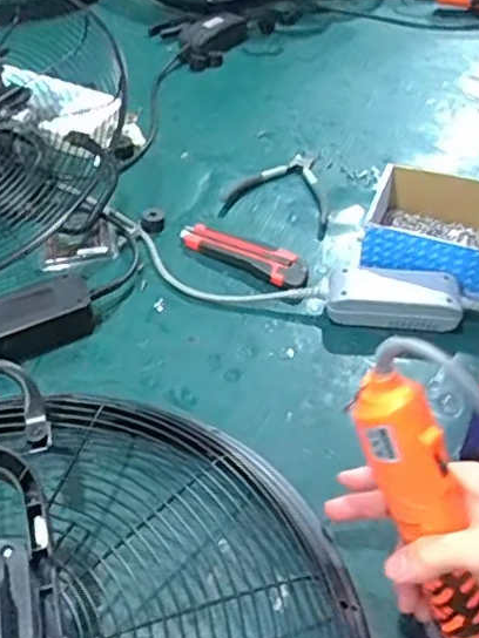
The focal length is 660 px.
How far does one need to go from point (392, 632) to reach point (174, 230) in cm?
45.2

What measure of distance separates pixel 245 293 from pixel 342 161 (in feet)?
0.85

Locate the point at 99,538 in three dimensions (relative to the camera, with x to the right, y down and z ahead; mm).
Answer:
(-101, 159, 489)

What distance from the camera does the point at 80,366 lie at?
598 mm

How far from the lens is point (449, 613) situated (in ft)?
1.33

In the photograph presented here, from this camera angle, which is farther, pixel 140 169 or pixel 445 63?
pixel 445 63

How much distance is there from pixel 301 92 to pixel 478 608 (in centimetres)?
72.9

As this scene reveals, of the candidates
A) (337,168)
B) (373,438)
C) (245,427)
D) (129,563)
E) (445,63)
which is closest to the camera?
(373,438)

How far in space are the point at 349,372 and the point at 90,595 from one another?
0.28 metres

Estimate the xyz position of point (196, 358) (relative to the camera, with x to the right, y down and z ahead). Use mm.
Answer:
(-39, 36, 611)

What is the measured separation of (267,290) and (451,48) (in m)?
0.61

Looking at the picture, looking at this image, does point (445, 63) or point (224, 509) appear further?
point (445, 63)

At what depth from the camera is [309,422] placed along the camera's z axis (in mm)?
555

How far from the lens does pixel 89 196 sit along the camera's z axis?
0.75 metres

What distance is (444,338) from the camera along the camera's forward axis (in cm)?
60.5

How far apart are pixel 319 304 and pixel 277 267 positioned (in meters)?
0.06

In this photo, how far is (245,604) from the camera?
0.45 m

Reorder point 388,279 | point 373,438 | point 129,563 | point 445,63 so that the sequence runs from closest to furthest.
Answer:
point 373,438 → point 129,563 → point 388,279 → point 445,63

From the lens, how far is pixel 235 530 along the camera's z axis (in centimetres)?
49.6

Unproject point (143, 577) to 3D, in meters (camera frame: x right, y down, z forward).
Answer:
(-0.067, 0.183, 0.476)

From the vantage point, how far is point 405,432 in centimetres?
36.1

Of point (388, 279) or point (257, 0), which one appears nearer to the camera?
point (388, 279)

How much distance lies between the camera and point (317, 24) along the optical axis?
111.3cm
